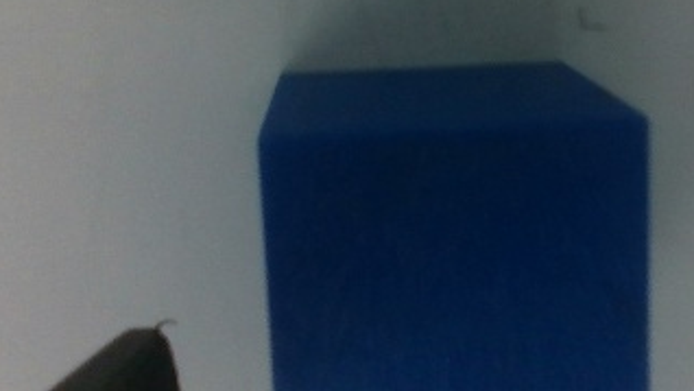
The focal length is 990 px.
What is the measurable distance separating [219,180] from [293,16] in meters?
0.030

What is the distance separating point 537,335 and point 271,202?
36mm

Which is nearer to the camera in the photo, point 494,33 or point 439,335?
point 439,335

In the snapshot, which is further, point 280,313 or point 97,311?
point 97,311

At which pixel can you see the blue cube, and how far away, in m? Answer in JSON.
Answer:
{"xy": [455, 280], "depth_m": 0.117}

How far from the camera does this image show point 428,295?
0.386 ft

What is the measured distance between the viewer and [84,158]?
0.553 ft

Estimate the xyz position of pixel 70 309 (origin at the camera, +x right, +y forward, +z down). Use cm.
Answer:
(-4.6, 17.6, 1.9)

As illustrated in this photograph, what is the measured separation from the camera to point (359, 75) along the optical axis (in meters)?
0.158

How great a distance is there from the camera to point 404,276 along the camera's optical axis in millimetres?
117

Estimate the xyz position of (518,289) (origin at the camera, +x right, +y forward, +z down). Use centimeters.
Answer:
(2.1, 11.8, 1.1)

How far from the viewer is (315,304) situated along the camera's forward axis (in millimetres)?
119

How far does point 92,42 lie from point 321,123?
2.37 inches

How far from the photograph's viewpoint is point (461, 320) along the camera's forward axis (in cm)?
11.8

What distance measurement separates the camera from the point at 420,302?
4.64 inches

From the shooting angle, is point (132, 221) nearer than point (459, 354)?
No

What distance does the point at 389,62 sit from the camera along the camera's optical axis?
6.41 inches
